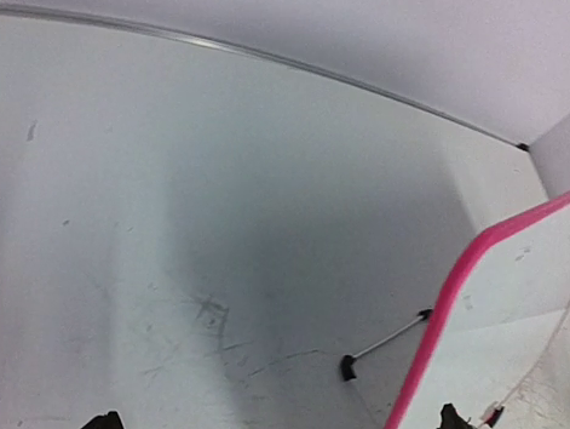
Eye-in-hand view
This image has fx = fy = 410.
If I'm looking through this camera, how far away is the spot at (460, 235), in m?

0.564

Can you tell how far the spot at (6, 99) is from the camera, in m?

0.353

distance camera the spot at (178, 127)
(Unit: m)

0.434

Please tell me the depth of the spot at (506, 201) as seen from the camera. (Unit: m)

0.678

What's the range from the camera to the spot at (180, 244), in m?

0.372

camera to the spot at (165, 291) distance pls
(Unit: m)

0.344

